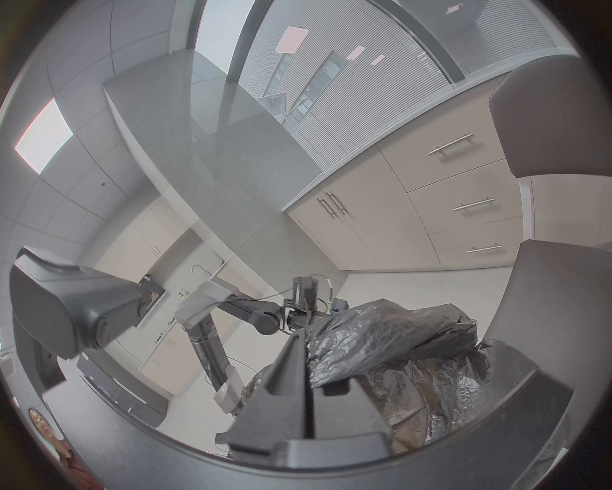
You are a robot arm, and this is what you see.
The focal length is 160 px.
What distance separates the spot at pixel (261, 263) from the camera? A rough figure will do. Seen from the camera, the spot at pixel (261, 263) lies at a depth of 1043 mm.
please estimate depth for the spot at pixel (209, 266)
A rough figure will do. The photo places the spot at pixel (209, 266) at a depth of 2527 mm.
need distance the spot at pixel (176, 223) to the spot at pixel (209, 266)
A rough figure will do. The estimated distance from the spot at pixel (209, 266) to the spot at pixel (176, 223) is 888 mm.
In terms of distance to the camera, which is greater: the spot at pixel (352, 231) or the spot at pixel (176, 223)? When the spot at pixel (352, 231) and the spot at pixel (176, 223) are compared by camera distance, the farther is the spot at pixel (176, 223).
